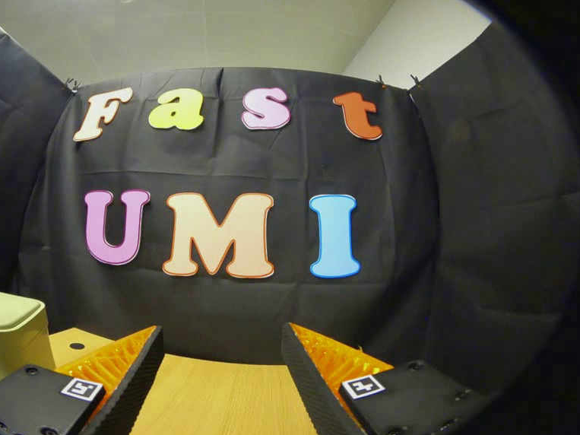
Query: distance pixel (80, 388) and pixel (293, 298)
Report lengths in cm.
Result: Just about 69.2 cm.
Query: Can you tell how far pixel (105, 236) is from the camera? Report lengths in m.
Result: 0.671 m or so.
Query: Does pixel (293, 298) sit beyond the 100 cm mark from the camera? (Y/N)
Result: N.
